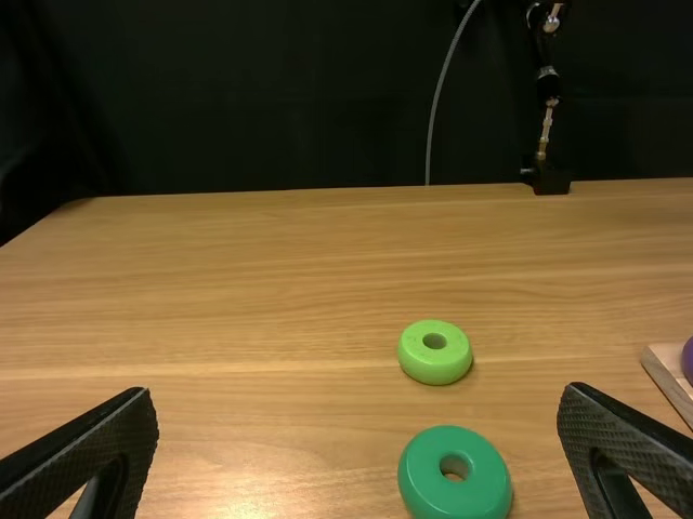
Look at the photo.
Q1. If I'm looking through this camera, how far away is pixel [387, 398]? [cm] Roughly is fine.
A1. Roughly 28 centimetres from the viewpoint.

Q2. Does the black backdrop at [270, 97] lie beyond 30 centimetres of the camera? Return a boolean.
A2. true

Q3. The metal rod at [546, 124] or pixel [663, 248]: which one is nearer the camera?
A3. Looks like pixel [663, 248].

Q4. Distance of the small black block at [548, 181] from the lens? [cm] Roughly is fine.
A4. Its depth is about 56 centimetres.

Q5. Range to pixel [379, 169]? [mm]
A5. Around 721 millimetres.

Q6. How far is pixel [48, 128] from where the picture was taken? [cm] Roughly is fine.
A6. Depth: 61 centimetres.

